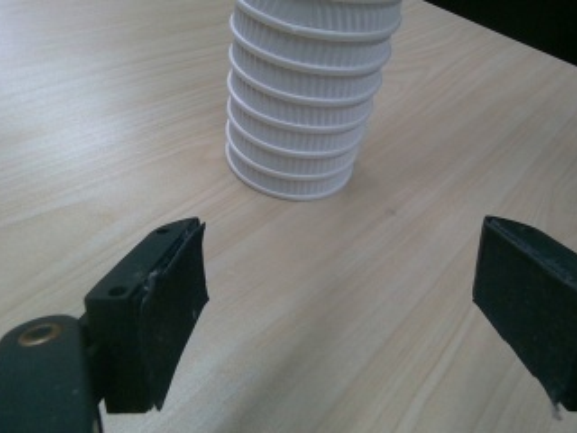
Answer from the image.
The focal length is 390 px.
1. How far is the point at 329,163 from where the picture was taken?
0.21 metres
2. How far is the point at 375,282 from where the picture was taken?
0.19 metres
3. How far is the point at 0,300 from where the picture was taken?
0.16 metres
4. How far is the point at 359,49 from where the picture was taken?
0.16 metres
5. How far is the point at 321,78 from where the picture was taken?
0.17 metres
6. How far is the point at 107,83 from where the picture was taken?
0.27 metres
